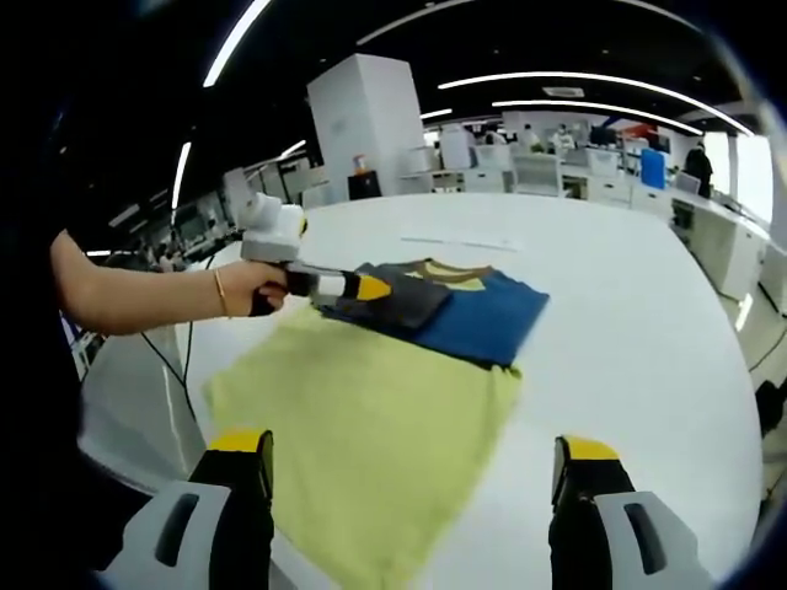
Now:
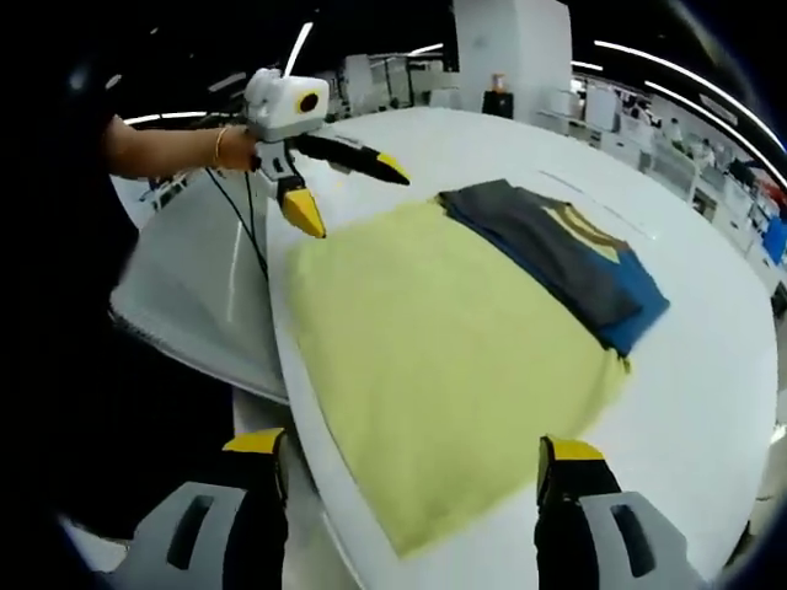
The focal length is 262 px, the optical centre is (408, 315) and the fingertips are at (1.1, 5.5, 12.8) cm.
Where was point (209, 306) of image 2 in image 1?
[157, 447]
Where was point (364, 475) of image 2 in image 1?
[311, 549]
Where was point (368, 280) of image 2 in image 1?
[269, 395]
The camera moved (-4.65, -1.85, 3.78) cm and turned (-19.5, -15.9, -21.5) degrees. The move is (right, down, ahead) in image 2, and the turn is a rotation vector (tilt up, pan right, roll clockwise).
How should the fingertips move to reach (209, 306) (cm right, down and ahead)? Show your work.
In image 1: (157, 447)
Lens distortion: too large to triangulate
Depth ≈ 21.2 cm
Right of the camera ≈ -20.4 cm
Down from the camera ≈ -1.0 cm
Offset = (right, down, depth) - fingertips = (-20.4, -1.0, 21.2) - (1.1, 5.5, 12.8) = (-21.5, -6.5, 8.4) cm
If I closed now, would that point be between the fingertips? no
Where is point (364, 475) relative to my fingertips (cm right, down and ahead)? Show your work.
In image 1: (311, 549)
Lens distortion: too large to triangulate
Depth ≈ 15.4 cm
Right of the camera ≈ -3.0 cm
Down from the camera ≈ 10.9 cm
Offset = (right, down, depth) - fingertips = (-3.0, 10.9, 15.4) - (1.1, 5.5, 12.8) = (-4.1, 5.4, 2.6) cm
If I closed now, would that point be between the fingertips? no
